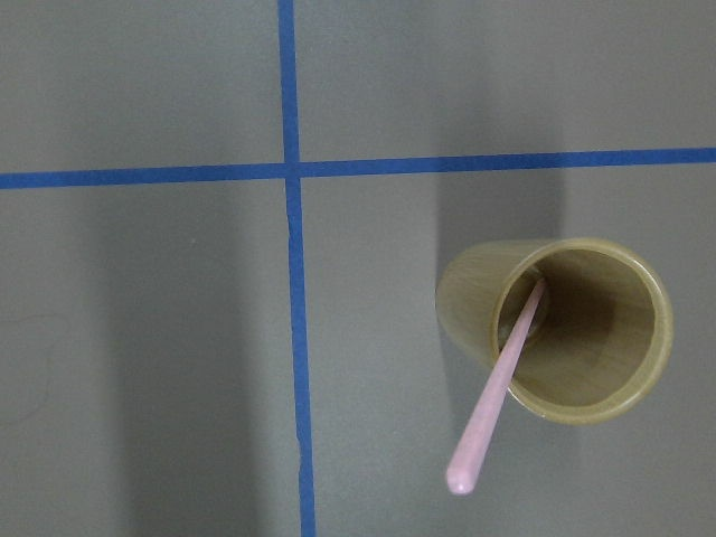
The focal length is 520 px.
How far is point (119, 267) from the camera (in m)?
0.343
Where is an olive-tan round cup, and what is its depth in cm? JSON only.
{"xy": [597, 347], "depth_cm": 27.1}
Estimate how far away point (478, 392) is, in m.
0.358
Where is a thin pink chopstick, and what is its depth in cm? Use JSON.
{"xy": [465, 463], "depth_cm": 15.0}
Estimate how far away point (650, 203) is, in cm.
35.4
